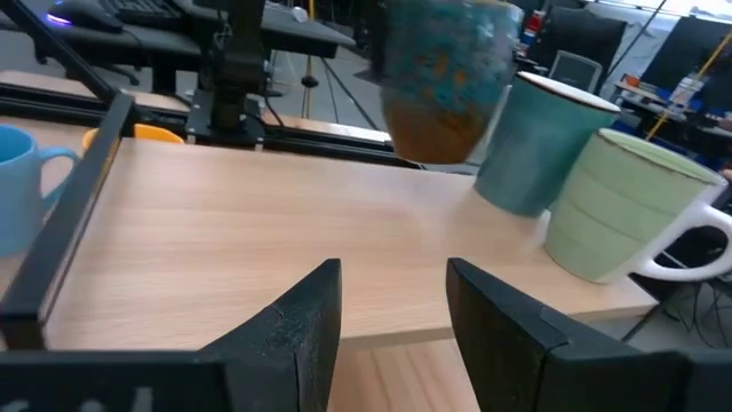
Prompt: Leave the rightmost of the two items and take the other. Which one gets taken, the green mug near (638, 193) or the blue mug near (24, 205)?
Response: the blue mug

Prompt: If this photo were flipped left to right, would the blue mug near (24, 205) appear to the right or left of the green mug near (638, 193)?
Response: right

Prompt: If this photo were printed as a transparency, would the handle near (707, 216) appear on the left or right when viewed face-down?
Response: left

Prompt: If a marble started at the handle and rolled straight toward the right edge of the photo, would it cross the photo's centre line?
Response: no

